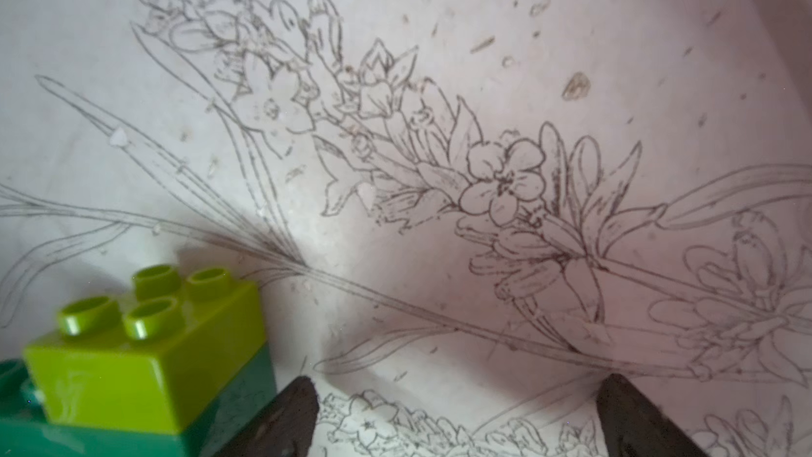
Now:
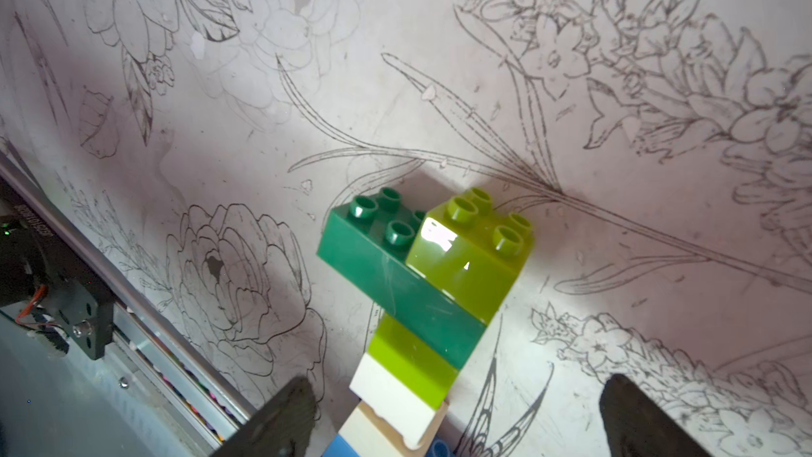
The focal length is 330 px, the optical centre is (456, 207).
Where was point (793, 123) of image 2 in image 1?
[510, 197]
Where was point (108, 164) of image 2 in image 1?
out of view
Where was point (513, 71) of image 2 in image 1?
[226, 118]
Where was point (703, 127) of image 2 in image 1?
[435, 197]
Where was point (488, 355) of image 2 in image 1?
hidden
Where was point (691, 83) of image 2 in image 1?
[418, 150]
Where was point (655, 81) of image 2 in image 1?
[384, 145]
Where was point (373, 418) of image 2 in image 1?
out of view
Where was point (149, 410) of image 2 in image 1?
out of view
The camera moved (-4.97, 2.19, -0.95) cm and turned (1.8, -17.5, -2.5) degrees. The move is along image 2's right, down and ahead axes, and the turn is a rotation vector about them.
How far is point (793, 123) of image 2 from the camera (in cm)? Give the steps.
Match in image 1: (510, 197)
Lens distortion: small
With the camera's turn undone = (510, 197) rotated by (-1.8, 17.5, 2.5) degrees = (623, 212)
Parallax in x = 623 - 793 = -170 px
Pixels from centre = 623 - 456 = 167 px
Depth = (focal length * move right - pixels from centre * move ahead) / parallax = (330 * (-4.97) - 167 * (-0.95)) / (-170) = (-1640.1 - (-158.65)) / (-170) = -1481.45 / (-170) = 8.7 cm
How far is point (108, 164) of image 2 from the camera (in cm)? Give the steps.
Match in image 1: out of view, so can't triangulate
Estimated depth ~ 21.9 cm
